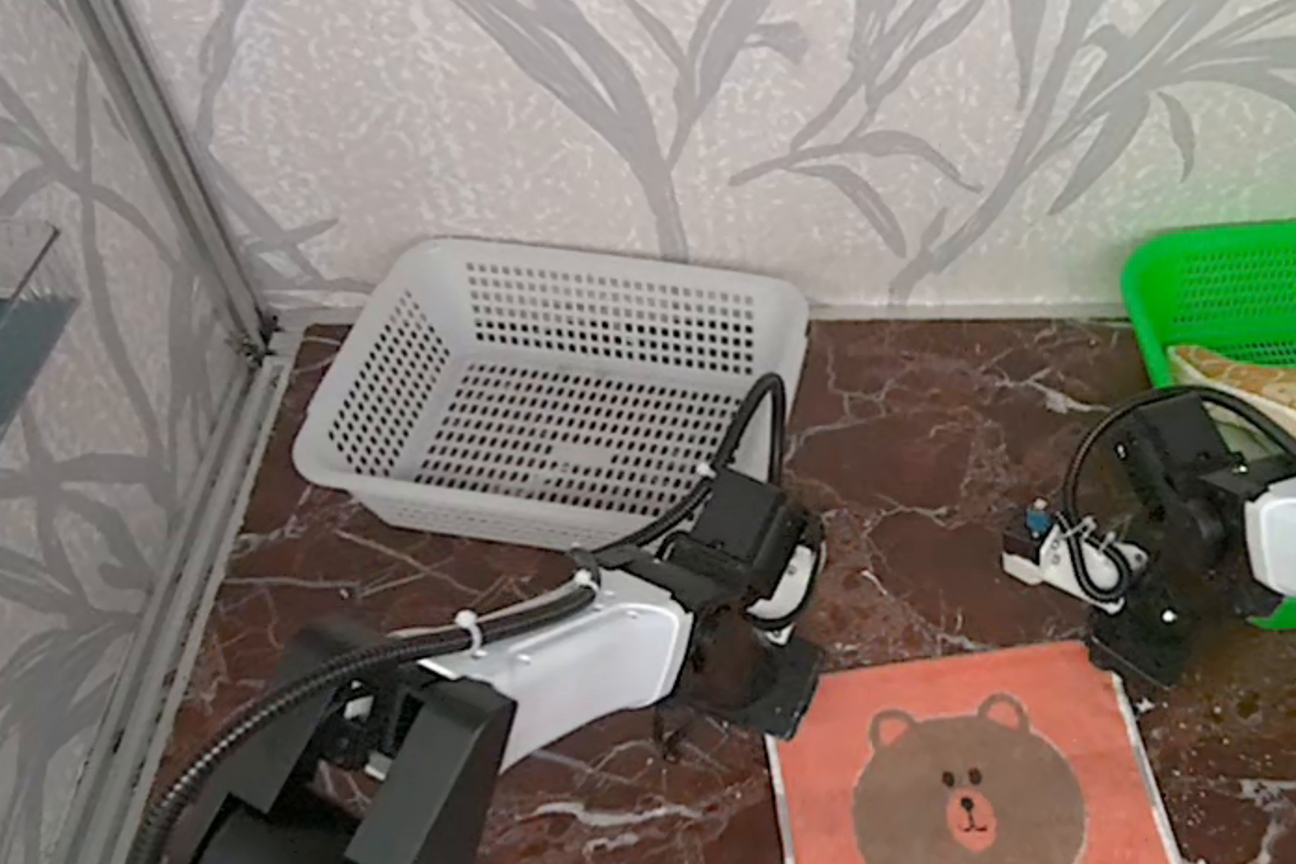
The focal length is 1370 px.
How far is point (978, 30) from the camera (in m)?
1.070
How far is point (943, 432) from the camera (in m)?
1.162
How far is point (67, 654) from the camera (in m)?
1.007
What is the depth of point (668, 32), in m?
1.066
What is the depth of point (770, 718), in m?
0.876
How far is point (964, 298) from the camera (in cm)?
127.1
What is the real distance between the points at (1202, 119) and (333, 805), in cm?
88.1
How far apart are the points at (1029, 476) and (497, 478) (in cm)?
43.8
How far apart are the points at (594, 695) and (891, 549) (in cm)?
47.1
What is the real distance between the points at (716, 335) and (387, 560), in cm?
32.1
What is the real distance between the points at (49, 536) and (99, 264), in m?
0.216
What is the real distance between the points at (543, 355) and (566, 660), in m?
0.631
